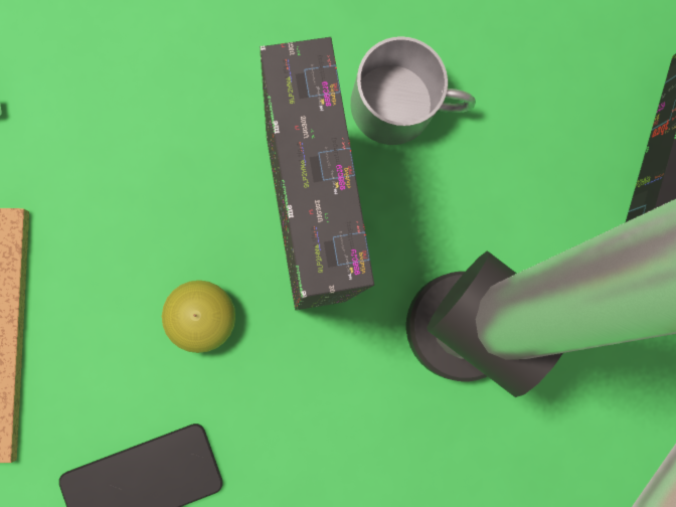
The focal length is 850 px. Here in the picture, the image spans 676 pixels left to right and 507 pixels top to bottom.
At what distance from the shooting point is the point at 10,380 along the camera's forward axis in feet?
2.776

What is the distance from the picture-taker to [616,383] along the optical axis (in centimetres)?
90.6

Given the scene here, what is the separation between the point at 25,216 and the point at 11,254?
0.041m

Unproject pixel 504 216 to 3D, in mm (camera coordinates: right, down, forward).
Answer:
(179, -40, 916)

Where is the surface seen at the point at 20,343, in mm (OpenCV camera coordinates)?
(-319, 90, 863)

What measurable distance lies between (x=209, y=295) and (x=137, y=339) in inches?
4.21

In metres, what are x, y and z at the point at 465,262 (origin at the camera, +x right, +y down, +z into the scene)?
(0.136, 0.009, 0.909)

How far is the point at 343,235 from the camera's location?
612 mm

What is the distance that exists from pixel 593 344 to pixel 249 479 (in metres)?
0.458

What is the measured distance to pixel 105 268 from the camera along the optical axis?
88.3 centimetres

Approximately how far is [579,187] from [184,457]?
50.5 cm

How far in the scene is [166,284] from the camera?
886mm

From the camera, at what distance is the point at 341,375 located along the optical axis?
2.914 ft

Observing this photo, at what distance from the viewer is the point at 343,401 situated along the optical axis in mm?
886

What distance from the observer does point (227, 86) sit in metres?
0.910

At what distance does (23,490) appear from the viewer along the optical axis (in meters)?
0.856

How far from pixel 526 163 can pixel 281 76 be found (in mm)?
391
